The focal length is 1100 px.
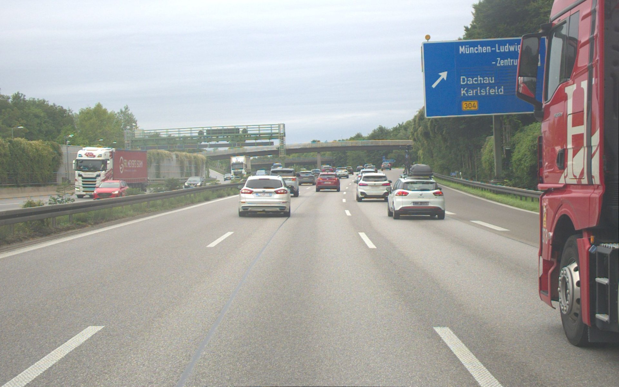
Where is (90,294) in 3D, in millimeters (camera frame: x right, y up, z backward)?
(-2701, -1294, -13722)

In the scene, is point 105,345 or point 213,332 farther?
point 213,332

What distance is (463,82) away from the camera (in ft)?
239

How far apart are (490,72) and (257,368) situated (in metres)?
65.7

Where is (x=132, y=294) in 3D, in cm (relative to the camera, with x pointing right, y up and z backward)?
(-225, -133, -1416)

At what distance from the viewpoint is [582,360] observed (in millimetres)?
9397

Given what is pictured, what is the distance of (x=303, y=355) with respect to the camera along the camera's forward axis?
9.50m

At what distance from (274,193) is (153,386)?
2901cm

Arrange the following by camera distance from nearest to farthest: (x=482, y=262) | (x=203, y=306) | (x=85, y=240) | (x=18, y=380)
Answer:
(x=18, y=380)
(x=203, y=306)
(x=482, y=262)
(x=85, y=240)

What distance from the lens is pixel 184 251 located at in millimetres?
21950

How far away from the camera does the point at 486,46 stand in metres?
72.7

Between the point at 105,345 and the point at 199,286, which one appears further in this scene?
the point at 199,286

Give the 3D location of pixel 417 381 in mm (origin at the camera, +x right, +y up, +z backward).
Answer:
(823, -1431, -8305)

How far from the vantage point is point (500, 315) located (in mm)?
12270

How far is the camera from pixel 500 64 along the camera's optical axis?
238 ft

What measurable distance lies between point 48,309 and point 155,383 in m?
4.91

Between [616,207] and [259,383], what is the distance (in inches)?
119

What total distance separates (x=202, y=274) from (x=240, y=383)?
8.80 m

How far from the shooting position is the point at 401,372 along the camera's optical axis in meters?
8.70

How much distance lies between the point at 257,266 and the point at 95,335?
8214 millimetres

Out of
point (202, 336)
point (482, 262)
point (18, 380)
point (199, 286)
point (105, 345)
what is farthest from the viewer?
point (482, 262)

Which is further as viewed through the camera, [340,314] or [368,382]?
[340,314]

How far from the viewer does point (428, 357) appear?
935 centimetres
